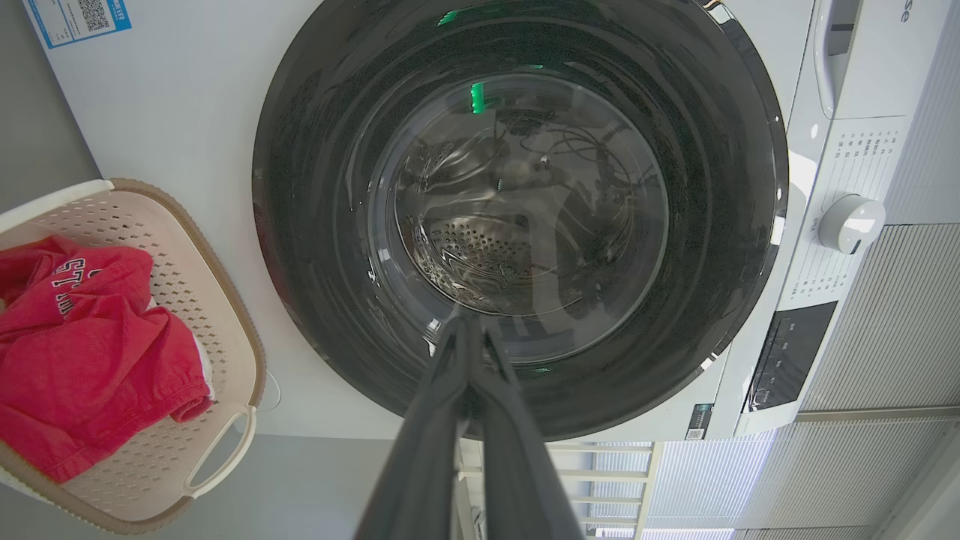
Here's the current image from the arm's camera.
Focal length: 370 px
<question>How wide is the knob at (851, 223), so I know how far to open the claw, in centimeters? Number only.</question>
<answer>5</answer>
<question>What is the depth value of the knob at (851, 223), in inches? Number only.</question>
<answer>12</answer>
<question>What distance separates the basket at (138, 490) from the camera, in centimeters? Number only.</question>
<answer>32</answer>
